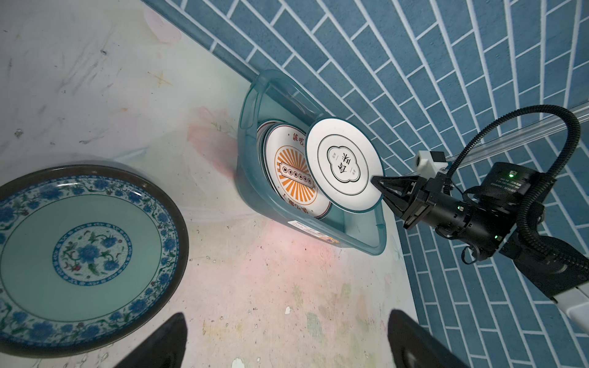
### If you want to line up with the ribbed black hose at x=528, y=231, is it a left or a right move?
Right.

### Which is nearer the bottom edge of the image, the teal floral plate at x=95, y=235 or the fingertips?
The fingertips.

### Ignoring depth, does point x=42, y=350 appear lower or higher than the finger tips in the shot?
Lower.

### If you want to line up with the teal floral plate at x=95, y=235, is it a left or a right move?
Left.

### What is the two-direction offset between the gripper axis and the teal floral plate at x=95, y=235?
Left: 18.6 centimetres, then down: 3.2 centimetres.

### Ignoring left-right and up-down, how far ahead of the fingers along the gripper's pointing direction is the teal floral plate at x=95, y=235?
Roughly 9.9 centimetres.

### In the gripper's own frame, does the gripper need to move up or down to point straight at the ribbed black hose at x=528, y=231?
Down.

